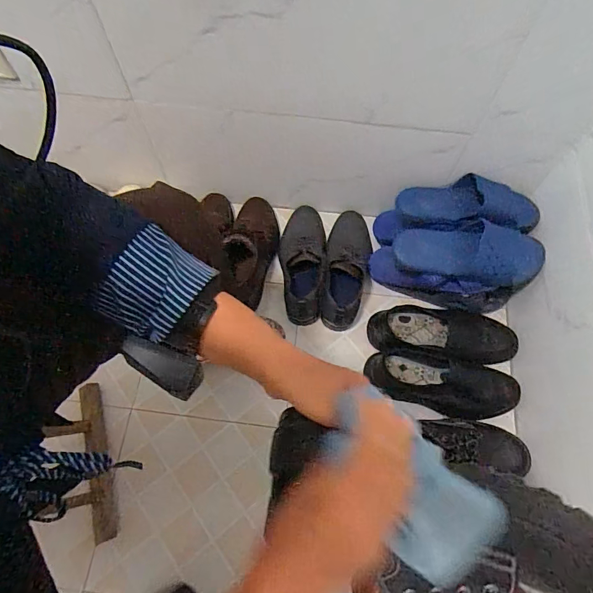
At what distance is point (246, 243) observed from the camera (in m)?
0.81

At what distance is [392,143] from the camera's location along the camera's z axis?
0.76 m

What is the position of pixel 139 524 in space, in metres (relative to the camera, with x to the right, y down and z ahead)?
(-0.275, 0.400, 0.725)

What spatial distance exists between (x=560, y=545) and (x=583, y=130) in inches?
24.49

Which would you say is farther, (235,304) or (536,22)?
(536,22)

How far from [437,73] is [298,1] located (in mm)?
229

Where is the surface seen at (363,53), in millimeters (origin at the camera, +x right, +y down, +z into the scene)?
(102, -366, 622)

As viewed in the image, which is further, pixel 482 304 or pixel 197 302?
pixel 482 304

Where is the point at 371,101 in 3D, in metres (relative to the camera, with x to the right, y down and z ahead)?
(0.124, -0.321, 0.681)

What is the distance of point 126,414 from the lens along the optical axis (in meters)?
0.81

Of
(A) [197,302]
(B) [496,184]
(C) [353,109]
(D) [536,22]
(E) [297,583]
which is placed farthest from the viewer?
(B) [496,184]

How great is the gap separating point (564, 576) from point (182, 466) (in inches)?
24.57

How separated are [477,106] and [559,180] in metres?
0.21

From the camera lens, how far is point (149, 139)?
2.674 ft

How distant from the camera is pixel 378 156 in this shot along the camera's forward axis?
791 millimetres

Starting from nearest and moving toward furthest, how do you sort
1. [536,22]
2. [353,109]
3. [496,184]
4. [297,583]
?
1. [297,583]
2. [536,22]
3. [353,109]
4. [496,184]

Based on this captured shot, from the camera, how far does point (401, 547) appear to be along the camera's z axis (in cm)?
30.1

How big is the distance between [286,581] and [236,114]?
2.322 feet

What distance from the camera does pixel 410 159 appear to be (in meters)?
0.79

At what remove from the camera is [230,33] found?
2.033 feet

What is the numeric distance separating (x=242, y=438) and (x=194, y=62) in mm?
663

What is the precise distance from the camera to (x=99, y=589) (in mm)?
697
